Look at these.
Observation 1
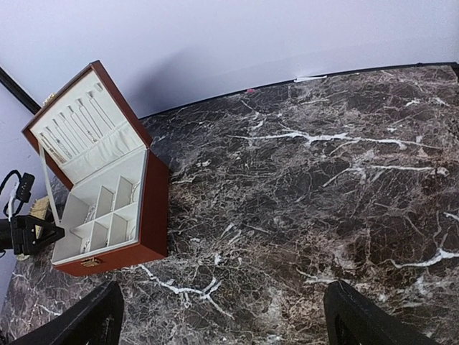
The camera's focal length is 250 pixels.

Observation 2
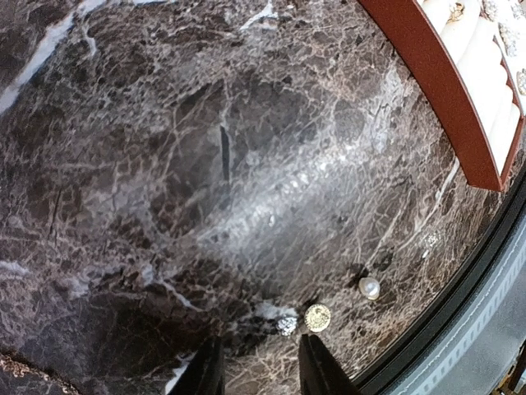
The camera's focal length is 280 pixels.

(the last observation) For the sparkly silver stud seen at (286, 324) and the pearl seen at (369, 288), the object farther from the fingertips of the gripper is the pearl.
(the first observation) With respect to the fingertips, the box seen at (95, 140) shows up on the left side of the frame.
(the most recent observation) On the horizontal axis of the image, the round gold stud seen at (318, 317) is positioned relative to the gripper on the right.
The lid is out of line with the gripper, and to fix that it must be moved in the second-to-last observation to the right.
